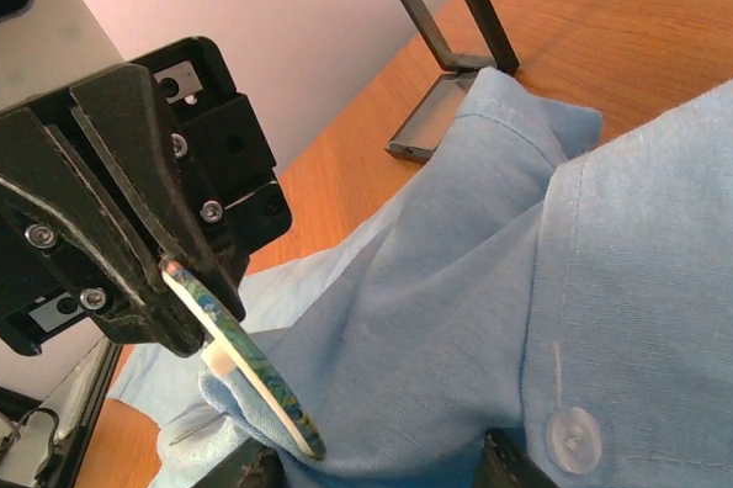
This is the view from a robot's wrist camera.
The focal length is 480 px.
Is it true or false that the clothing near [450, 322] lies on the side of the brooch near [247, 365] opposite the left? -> True
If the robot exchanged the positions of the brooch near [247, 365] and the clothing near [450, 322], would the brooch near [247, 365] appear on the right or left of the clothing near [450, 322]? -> Right
